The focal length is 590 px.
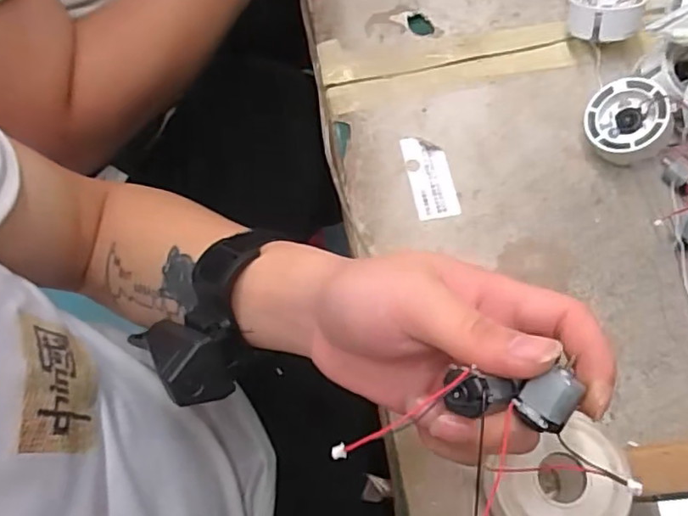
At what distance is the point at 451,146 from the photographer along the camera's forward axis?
1.426 ft

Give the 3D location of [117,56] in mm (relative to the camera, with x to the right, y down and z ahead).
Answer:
(-170, -152, 457)

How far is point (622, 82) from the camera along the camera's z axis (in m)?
0.40

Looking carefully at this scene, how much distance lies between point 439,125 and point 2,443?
1.105 feet

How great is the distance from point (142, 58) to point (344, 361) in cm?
31.8

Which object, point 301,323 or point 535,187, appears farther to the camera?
point 535,187

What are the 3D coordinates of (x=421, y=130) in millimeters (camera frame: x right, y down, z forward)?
(58, -96, 441)

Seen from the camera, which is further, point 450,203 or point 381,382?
point 450,203

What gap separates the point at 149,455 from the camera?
34.3cm

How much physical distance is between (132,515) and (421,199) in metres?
0.26

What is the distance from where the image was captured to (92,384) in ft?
0.99

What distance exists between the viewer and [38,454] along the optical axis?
0.25 metres

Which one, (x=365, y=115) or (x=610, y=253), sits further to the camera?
(x=365, y=115)

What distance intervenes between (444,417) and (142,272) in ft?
0.75

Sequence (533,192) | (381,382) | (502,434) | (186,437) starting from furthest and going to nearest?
(533,192) → (186,437) → (381,382) → (502,434)

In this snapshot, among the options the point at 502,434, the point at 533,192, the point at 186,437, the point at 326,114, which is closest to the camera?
the point at 502,434

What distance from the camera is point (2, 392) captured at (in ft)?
0.79

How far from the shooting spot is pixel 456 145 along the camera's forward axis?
434 millimetres

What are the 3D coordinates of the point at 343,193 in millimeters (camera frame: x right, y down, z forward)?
(0, -46, 427)

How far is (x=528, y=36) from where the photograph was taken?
46.5 centimetres

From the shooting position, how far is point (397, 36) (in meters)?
0.48

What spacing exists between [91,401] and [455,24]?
38.3cm

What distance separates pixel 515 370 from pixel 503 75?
31.3 cm
